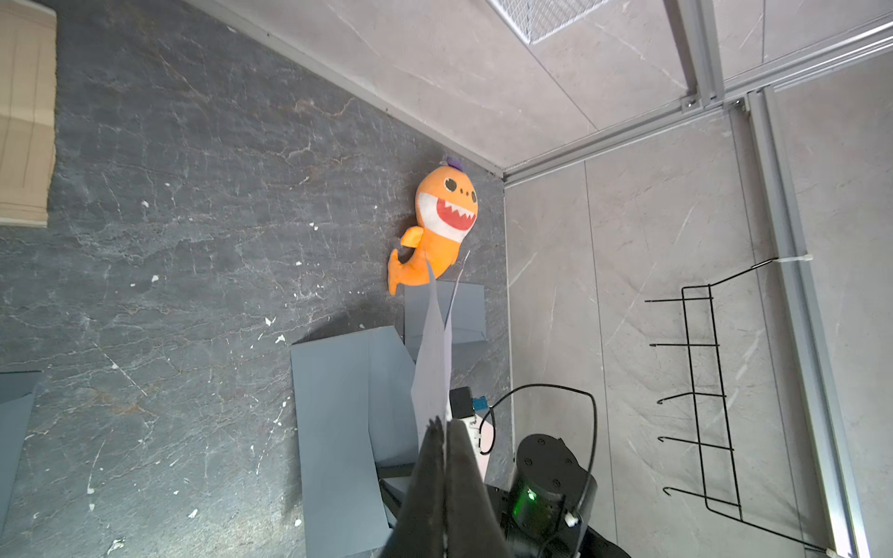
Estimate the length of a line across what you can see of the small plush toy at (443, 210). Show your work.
Real size ≈ 20.6 cm
Edges: (413, 285), (461, 167)
Size in the image = sqrt((461 - 413)^2 + (285 - 167)^2) = 127 px
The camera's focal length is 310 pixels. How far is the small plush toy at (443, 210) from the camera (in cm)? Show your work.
Depth = focal length * real size / size in the image = 310 * 20.6 / 127 = 50.3 cm
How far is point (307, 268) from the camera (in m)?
0.413
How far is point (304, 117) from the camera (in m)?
0.436
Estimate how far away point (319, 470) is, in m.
0.365
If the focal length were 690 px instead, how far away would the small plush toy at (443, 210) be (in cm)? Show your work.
Depth = focal length * real size / size in the image = 690 * 20.6 / 127 = 111.9 cm
